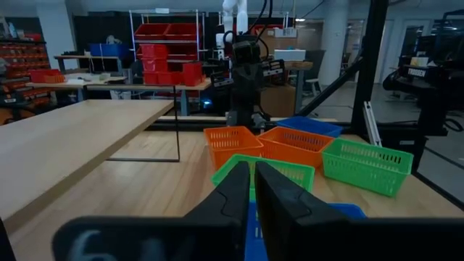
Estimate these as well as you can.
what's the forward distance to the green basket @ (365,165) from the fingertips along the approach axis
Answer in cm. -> 30 cm.
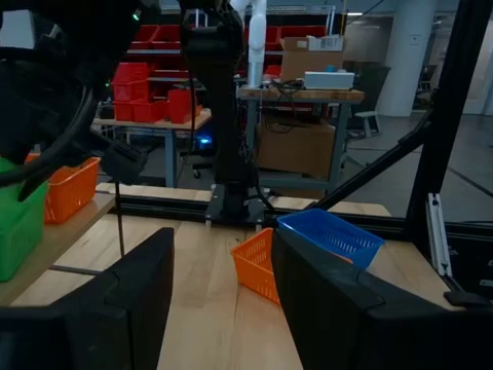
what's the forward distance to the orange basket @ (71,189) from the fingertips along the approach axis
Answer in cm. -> 30 cm.
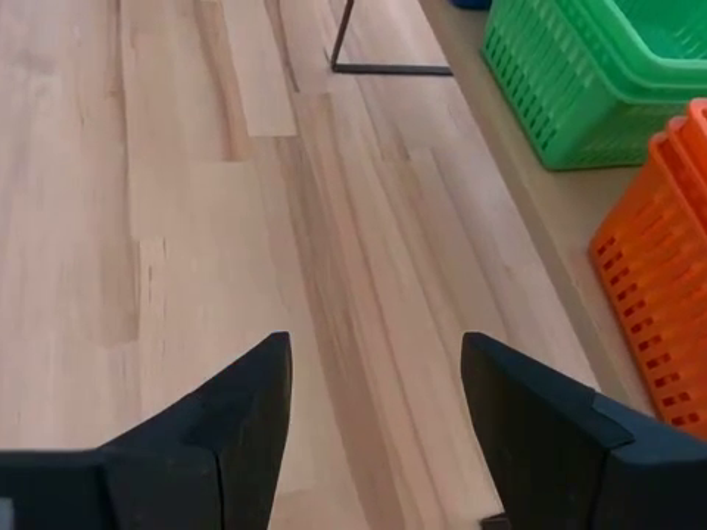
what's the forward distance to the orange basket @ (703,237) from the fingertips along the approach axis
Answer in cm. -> 5 cm.
